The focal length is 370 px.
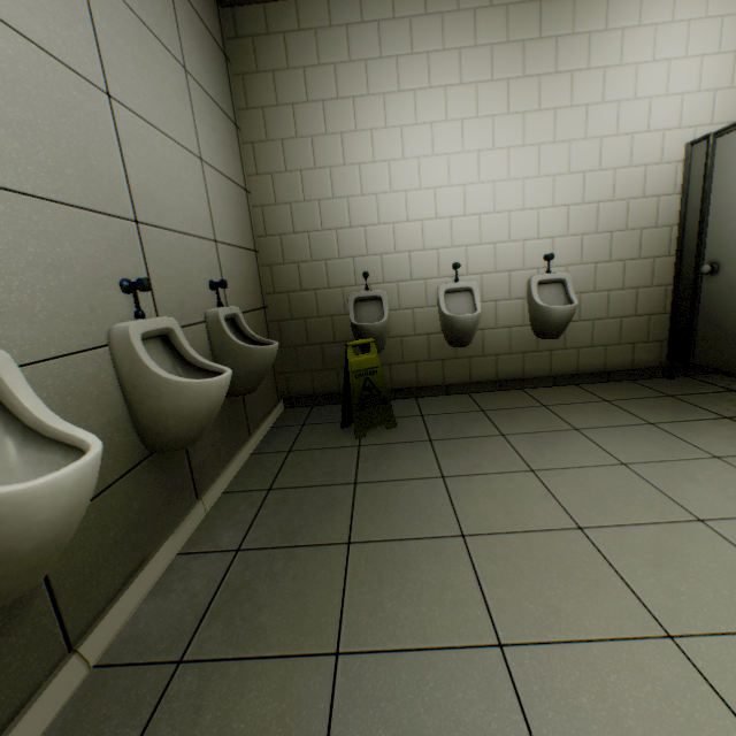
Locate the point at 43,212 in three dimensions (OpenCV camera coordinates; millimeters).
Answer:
(-1020, -489, 1155)

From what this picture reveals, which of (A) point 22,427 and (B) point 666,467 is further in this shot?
(B) point 666,467

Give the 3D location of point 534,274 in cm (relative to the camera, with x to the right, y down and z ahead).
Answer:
(148, -83, 328)

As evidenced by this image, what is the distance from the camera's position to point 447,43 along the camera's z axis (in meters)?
2.90

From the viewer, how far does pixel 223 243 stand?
2527mm

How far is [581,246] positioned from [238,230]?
9.46ft

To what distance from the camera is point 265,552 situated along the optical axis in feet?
5.31

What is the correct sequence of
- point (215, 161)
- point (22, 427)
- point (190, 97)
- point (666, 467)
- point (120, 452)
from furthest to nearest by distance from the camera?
point (215, 161), point (190, 97), point (666, 467), point (120, 452), point (22, 427)

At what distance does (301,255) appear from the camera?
329cm

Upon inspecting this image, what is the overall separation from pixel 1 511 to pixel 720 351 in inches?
159

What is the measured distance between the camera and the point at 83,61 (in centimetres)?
138

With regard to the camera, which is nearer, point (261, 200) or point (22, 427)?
point (22, 427)

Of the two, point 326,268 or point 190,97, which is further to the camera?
point 326,268

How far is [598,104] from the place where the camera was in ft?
9.74

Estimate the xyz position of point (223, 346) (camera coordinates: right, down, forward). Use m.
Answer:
(-0.86, -0.13, 2.19)

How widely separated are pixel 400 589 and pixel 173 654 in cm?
78

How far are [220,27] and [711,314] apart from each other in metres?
4.40

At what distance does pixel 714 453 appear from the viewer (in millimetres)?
2066

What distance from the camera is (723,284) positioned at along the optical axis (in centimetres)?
276

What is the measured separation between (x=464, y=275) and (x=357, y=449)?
183 centimetres

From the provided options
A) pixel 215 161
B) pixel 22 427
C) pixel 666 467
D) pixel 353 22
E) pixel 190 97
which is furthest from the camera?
pixel 353 22

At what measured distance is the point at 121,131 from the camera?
1.56 metres

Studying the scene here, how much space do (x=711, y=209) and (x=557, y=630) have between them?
131 inches
